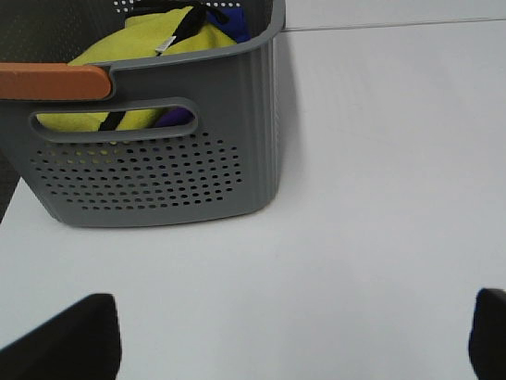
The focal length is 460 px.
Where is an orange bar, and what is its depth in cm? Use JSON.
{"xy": [55, 81], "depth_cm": 28.4}
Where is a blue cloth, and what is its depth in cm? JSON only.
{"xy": [236, 21], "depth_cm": 56.3}
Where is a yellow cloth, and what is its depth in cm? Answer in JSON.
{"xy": [157, 42], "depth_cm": 45.5}
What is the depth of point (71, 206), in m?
0.401
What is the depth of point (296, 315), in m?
0.373
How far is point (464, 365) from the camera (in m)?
0.339
